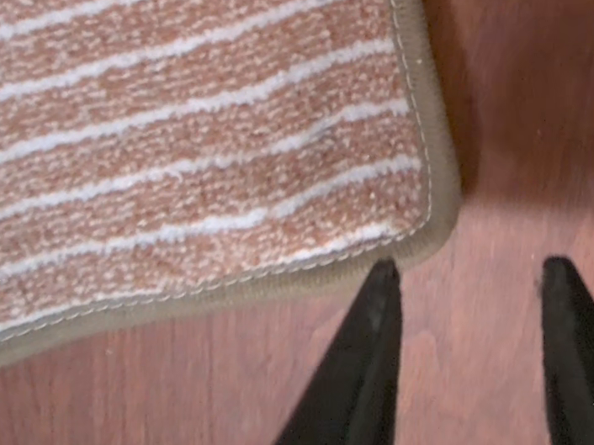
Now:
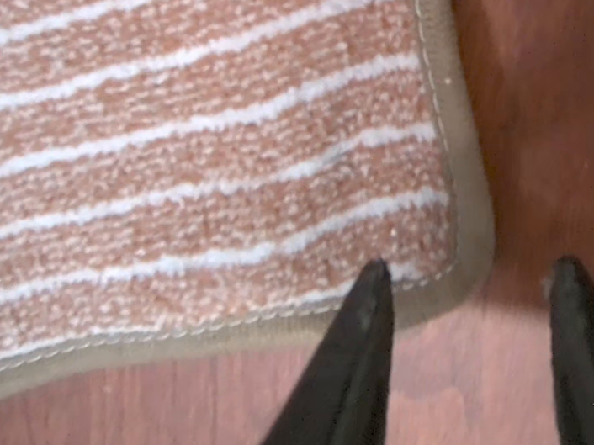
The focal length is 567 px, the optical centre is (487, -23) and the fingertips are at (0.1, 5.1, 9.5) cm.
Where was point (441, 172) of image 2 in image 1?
[414, 141]
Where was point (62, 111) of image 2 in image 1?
[67, 98]
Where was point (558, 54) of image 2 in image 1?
[513, 37]
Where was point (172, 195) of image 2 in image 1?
[171, 171]
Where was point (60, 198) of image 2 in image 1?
[65, 178]
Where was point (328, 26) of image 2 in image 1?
[313, 16]
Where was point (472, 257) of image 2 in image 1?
[441, 213]
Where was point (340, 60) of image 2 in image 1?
[324, 46]
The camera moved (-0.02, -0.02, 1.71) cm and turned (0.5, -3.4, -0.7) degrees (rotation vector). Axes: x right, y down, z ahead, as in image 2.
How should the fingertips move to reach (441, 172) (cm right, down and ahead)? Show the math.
Match in image 1: (414, 141)
Lens distortion: small
With the camera's turn undone = (414, 141) rotated by (-0.5, 3.4, 0.7) degrees = (446, 145)
Shift in y = 145 - 172 = -27 px
Pixels from centre = 145 - (-23) = 168 px
Depth = (focal length * move down - pixels from centre * move ahead) / shift = (567 * (-0.02) - 168 * 1.71) / (-27) = (-11.34 - 287.28) / (-27) = -298.62 / (-27) = 11.1 cm
Right of the camera ~ -0.9 cm
Down from the camera ~ 3.5 cm
Offset = (right, down, depth) - fingertips = (-0.9, 3.5, 11.1) - (0.1, 5.1, 9.5) = (-1.0, -1.6, 1.6) cm
If I closed now, would that point be between the fingertips? no
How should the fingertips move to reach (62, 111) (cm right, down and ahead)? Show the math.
Match in image 1: (67, 98)
Lens distortion: small
With the camera's turn undone = (67, 98) rotated by (-0.5, 3.4, 0.7) degrees = (115, 93)
Shift in x = 115 - 62 = 53 px
Pixels from centre = 115 - 487 = -372 px
Depth = (focal length * move right - pixels from centre * move ahead) / shift = (567 * (-0.02) - (-372) * 1.71) / 53 = (-11.34 - (-636.12)) / 53 = 624.78 / 53 = 11.8 cm
Right of the camera ~ -8.8 cm
Down from the camera ~ 2.6 cm
Offset = (right, down, depth) - fingertips = (-8.8, 2.6, 11.8) - (0.1, 5.1, 9.5) = (-8.9, -2.5, 2.3) cm
If I closed now, would that point be between the fingertips? no
